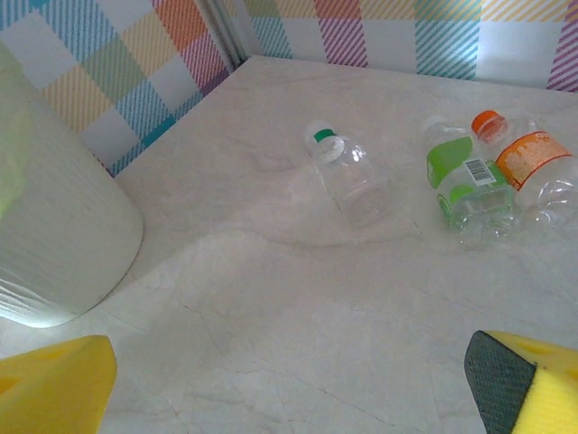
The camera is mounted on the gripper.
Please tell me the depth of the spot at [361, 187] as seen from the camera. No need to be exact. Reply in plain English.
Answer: The z-distance from the camera to the spot at [361, 187] is 362 millimetres.
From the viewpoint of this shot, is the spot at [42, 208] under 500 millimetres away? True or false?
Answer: true
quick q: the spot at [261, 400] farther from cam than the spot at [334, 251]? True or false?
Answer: false
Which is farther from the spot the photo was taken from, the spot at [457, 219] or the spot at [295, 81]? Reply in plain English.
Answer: Comparing how far the spot at [457, 219] and the spot at [295, 81] are from the camera, the farther is the spot at [295, 81].
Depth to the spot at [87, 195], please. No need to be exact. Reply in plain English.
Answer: The estimated depth of the spot at [87, 195] from the camera is 419 millimetres.
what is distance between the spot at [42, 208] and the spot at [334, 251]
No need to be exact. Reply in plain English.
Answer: The straight-line distance between the spot at [42, 208] and the spot at [334, 251] is 313 millimetres.
